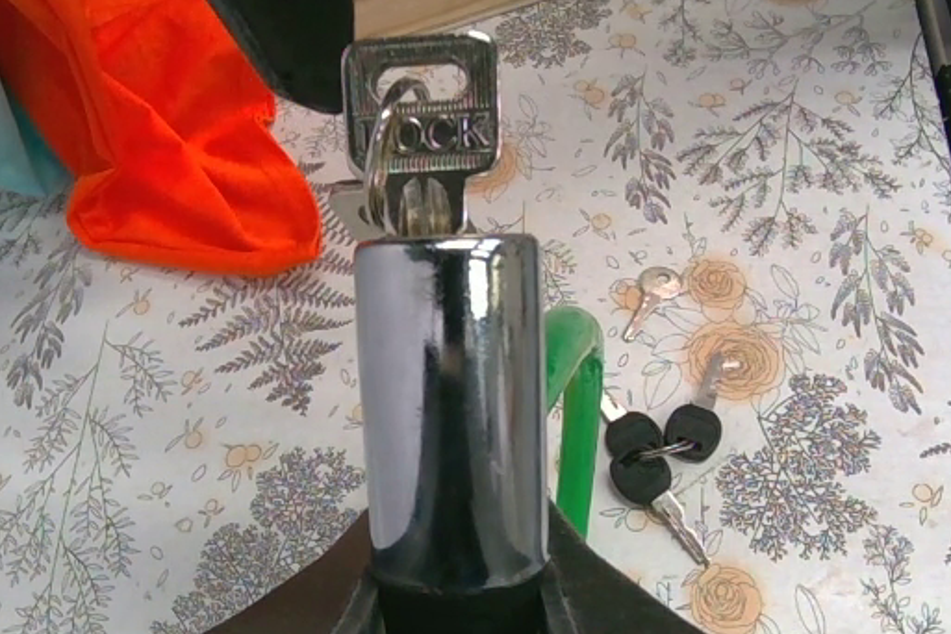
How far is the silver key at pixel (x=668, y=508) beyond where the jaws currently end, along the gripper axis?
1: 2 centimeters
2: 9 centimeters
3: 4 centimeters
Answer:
2: 9 centimeters
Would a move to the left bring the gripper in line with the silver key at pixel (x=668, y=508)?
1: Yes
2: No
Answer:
2: No
